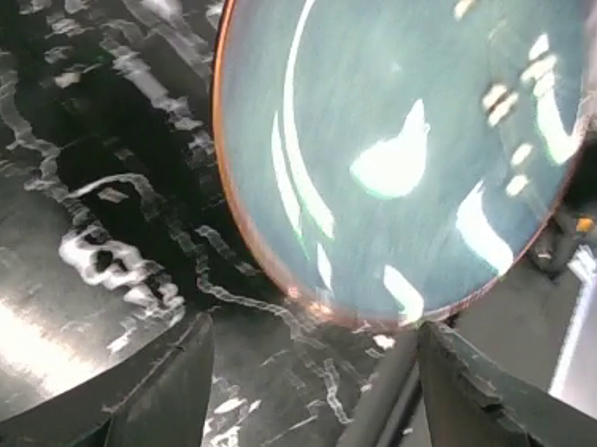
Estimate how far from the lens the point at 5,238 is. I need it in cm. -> 30.0 centimetres
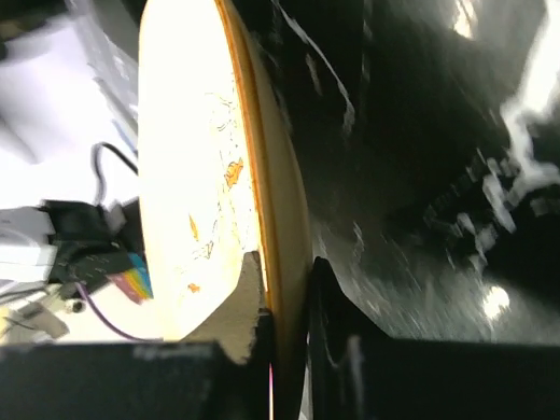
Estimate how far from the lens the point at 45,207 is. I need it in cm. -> 45.1 centimetres
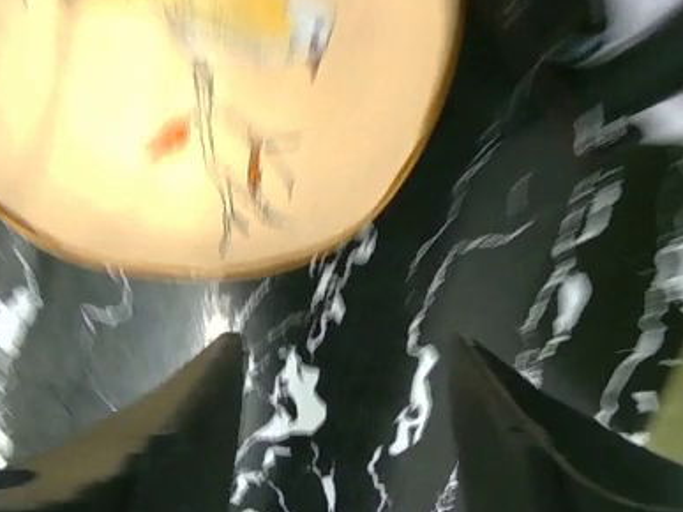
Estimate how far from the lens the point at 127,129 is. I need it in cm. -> 27.1 centimetres
